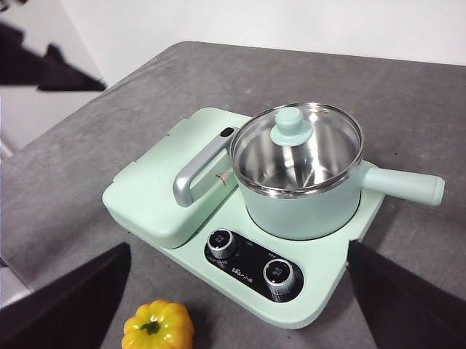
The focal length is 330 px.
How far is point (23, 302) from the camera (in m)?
0.081
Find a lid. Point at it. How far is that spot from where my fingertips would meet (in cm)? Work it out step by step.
Where the fingertips would meet: pixel (241, 252), depth: about 12.3 cm
Lid: pixel (298, 149), depth: about 39.8 cm
Forward = object depth - fingertip depth = 39.8 - 12.3 = 27.5 cm
Right of the fingertips: about 7.2 cm
Down from the fingertips: about -5.9 cm
Distance = sqrt(forward^2 + right^2 + down^2) = sqrt(27.5^2 + 7.2^2 + (-5.9)^2) = 29.0 cm
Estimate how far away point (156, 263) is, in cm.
49.5
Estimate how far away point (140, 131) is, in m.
0.766
